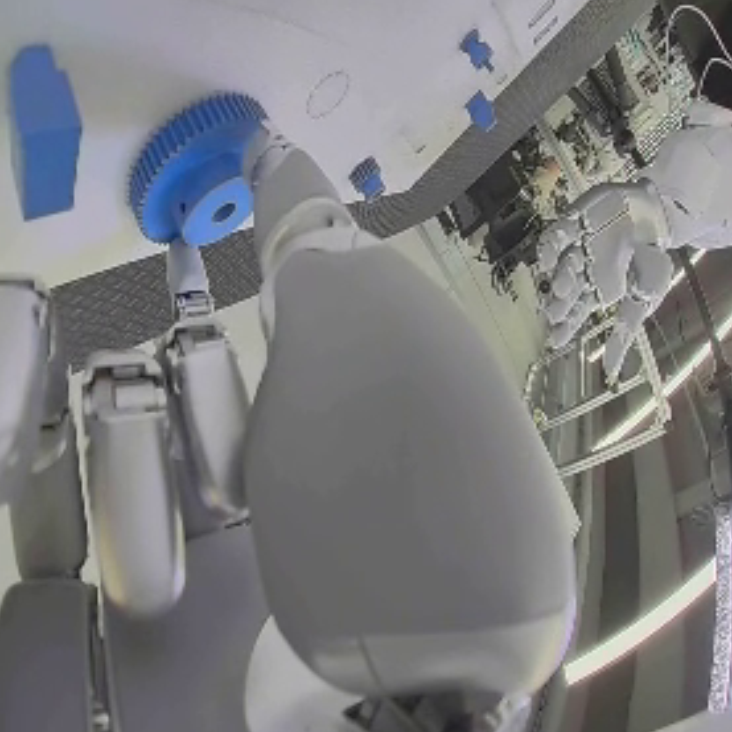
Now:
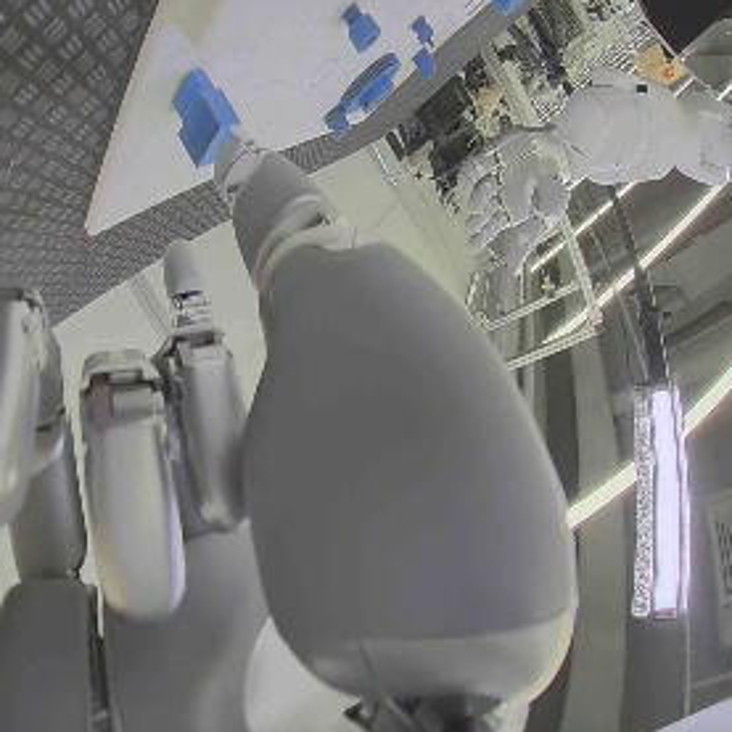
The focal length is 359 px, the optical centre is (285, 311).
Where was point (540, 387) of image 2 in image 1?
[599, 497]
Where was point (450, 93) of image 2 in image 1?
[503, 172]
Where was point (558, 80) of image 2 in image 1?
[627, 147]
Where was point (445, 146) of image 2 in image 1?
[501, 230]
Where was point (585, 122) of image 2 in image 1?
[689, 170]
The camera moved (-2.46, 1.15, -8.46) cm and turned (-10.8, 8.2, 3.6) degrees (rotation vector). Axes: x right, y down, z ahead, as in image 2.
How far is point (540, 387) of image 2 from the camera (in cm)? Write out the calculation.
Match in image 1: (599, 497)
Lens distortion: too large to triangulate
Estimated depth ≈ 235.1 cm
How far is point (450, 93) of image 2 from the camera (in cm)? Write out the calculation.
Match in image 1: (503, 172)
Lens distortion: too large to triangulate
Estimated depth ≈ 167.3 cm
